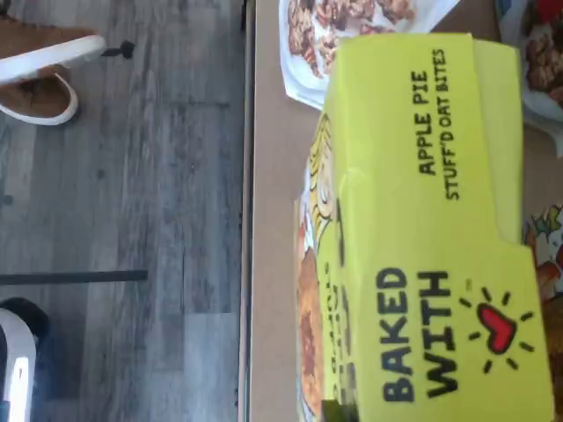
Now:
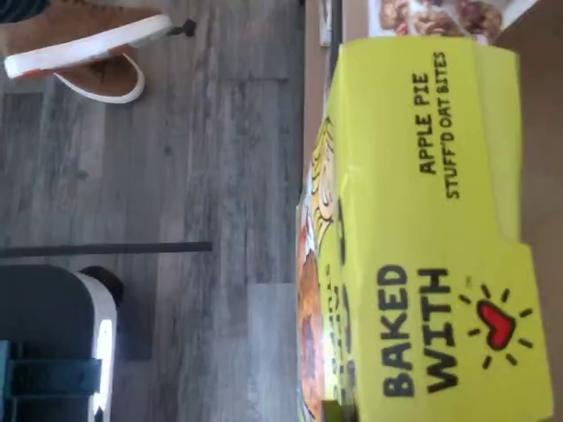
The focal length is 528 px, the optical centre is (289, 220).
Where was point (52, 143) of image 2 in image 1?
out of view
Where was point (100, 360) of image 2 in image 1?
[9, 403]
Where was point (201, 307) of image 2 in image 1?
[135, 339]
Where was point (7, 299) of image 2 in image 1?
out of view
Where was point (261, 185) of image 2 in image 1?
[200, 210]
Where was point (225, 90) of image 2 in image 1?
[164, 114]
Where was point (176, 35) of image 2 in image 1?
[113, 56]
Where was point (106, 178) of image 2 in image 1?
[33, 203]
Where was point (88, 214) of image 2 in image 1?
[12, 241]
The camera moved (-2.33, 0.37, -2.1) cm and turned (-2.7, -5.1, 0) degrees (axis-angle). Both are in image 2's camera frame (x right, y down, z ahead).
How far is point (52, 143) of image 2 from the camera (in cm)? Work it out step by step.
Match in image 1: out of view, so can't triangulate
Depth: about 106.1 cm
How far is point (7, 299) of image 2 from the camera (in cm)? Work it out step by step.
Match in image 1: out of view, so can't triangulate
Depth: about 65.9 cm
